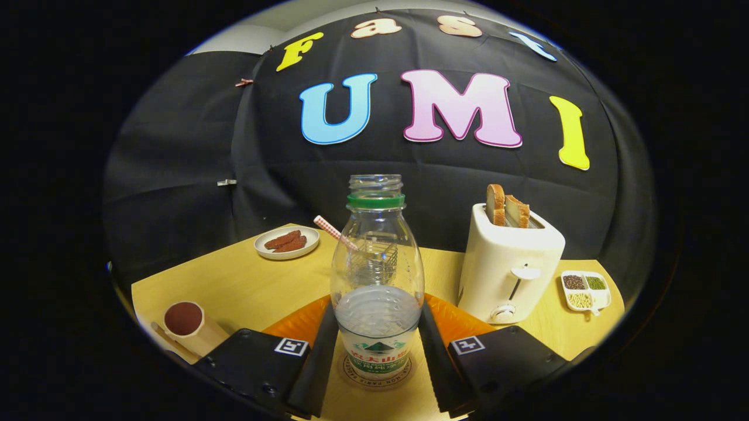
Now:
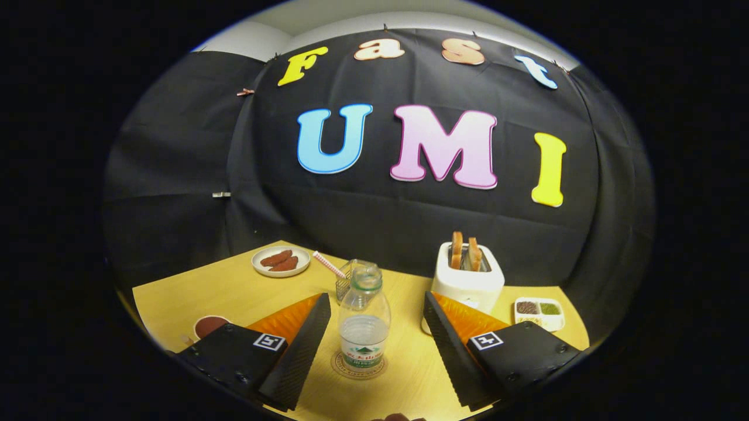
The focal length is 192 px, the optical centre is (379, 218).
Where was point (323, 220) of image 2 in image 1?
[334, 196]
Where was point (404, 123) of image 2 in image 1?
[413, 86]
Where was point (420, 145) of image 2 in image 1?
[433, 105]
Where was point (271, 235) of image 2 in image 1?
[281, 220]
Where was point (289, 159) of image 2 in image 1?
[294, 137]
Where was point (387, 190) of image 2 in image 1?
[402, 155]
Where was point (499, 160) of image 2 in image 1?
[520, 119]
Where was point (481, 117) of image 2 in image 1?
[493, 79]
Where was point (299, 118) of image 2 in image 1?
[301, 95]
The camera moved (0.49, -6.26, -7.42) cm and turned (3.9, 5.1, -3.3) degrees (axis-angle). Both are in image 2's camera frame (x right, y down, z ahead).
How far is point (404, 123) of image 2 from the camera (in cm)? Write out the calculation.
Match in image 1: (413, 86)
Lens distortion: too large to triangulate
Estimated depth ~ 53.4 cm
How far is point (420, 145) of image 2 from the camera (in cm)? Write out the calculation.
Match in image 1: (433, 105)
Lens distortion: too large to triangulate
Estimated depth ~ 53.4 cm
